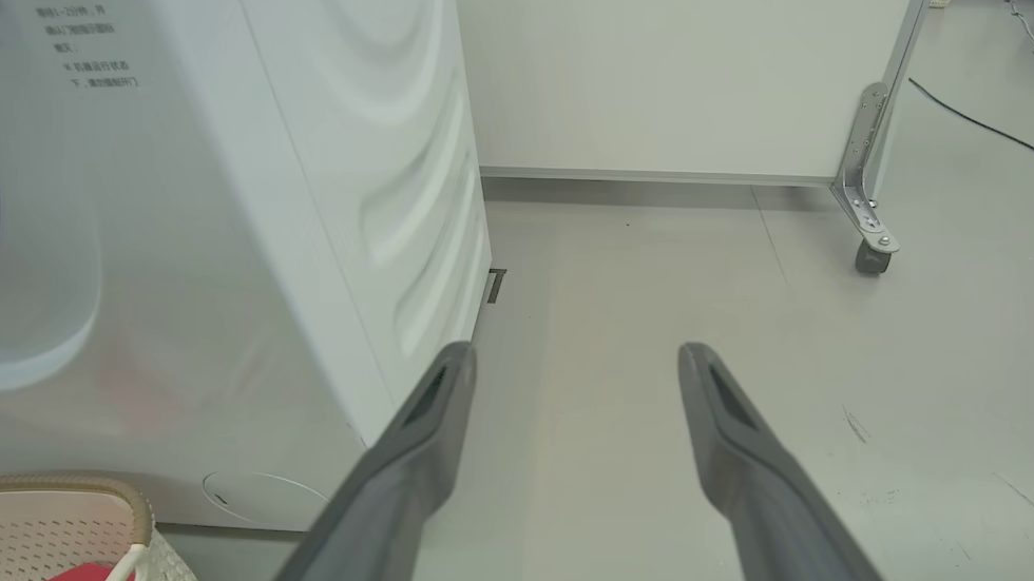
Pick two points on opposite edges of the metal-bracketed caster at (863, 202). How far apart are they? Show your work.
True span: about 25.3 cm
Opposite edges: (857, 109), (868, 273)
Span in pixels = sqrt((868 - 857)^2 + (273 - 109)^2) = 164 px
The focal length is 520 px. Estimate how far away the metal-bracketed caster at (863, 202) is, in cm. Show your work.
Depth = focal length * true span / span in pixels = 520 * 25.3 / 164 = 80.2 cm
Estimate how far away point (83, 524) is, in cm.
41.7
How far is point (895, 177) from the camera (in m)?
1.02
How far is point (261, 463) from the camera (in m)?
0.40
